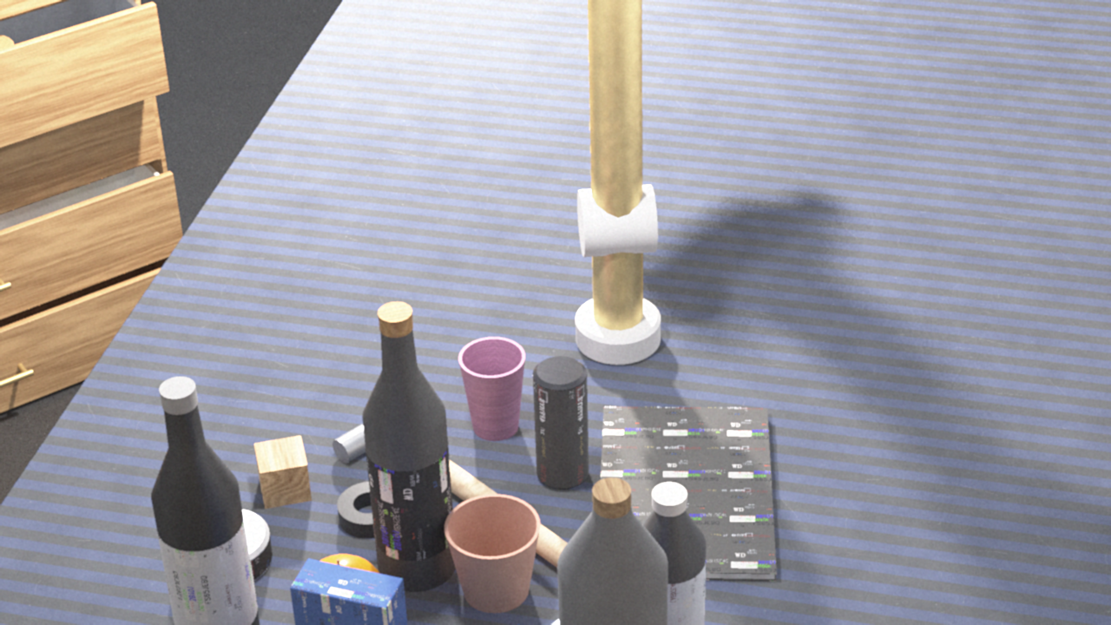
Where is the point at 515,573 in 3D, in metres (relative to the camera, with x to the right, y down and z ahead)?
(-0.037, 0.240, 1.897)

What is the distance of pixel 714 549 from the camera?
6.493ft

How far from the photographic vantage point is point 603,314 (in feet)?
7.276

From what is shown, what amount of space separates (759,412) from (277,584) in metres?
0.531

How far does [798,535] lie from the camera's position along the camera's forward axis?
2.007 meters

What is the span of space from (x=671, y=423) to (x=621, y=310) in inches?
5.76

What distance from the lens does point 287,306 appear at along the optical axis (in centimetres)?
233.4

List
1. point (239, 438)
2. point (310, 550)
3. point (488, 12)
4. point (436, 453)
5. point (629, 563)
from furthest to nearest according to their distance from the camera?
point (488, 12) → point (239, 438) → point (310, 550) → point (436, 453) → point (629, 563)

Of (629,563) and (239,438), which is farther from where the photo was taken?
(239,438)

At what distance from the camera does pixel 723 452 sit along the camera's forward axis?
2094 mm

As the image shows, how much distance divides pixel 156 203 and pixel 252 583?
5.763ft

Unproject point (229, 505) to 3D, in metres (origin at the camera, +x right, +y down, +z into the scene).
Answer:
(-0.281, 0.167, 1.782)

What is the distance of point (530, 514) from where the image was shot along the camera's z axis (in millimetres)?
1926

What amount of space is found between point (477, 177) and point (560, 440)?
602 millimetres

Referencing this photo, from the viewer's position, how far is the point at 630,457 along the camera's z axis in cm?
209.1

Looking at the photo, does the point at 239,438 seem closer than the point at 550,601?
No

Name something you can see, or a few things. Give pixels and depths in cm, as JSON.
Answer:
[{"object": "cube", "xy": [283, 471], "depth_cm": 203.5}, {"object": "bottle", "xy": [200, 522], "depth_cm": 177.0}]

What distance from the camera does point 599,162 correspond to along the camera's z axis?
2107 millimetres
